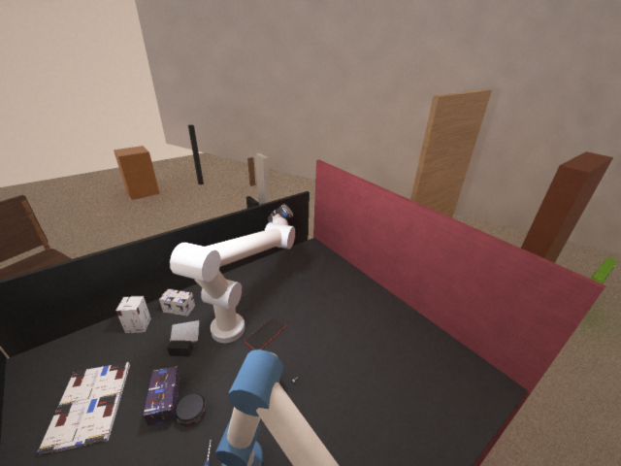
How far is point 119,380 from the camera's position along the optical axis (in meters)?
1.01

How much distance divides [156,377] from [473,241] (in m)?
1.11

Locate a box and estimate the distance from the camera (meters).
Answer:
[162,396], 0.921 meters

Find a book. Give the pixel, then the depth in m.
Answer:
(86, 409), 0.930 m

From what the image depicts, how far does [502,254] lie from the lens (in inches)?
37.98

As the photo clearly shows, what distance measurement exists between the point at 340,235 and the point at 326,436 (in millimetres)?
917

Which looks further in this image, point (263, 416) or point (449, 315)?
point (449, 315)

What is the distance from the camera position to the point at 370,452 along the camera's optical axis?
86.4cm

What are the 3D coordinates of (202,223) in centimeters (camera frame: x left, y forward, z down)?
(49.5, 141.4, -4.2)

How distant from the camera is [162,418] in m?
0.90

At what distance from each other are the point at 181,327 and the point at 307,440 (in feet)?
2.70

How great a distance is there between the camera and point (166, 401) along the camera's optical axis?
909 mm

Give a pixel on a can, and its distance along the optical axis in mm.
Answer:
(190, 410), 915 mm

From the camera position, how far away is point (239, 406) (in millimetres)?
586

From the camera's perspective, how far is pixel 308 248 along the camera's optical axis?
170.8cm

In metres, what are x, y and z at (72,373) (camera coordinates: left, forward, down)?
(0.803, 1.042, 0.473)

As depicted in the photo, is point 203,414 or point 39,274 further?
point 39,274

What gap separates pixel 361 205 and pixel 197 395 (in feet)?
3.17

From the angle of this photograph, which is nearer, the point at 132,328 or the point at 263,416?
the point at 263,416

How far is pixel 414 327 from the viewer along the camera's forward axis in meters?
1.25
